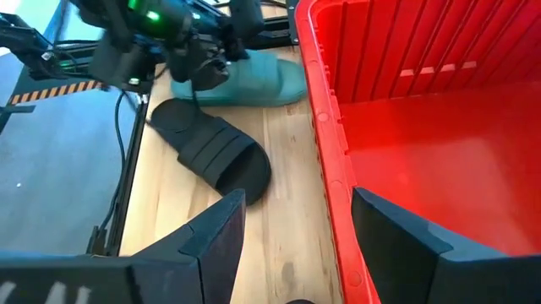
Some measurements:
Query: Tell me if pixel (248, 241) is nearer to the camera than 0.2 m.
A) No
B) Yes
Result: A
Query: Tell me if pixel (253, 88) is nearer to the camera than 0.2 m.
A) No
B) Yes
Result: A
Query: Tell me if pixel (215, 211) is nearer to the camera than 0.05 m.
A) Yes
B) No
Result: B
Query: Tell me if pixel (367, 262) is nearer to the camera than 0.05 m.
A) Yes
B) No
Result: B
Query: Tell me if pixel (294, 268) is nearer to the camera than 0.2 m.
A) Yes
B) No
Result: B
